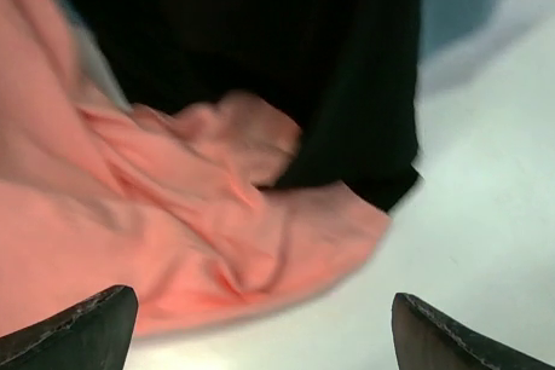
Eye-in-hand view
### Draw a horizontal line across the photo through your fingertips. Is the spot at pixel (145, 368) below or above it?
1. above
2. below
2

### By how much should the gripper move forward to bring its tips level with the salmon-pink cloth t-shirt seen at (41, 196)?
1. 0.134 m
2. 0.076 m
1

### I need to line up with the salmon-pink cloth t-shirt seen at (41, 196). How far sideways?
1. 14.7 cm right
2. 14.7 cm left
2

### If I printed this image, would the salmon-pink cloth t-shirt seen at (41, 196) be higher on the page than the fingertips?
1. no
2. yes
2

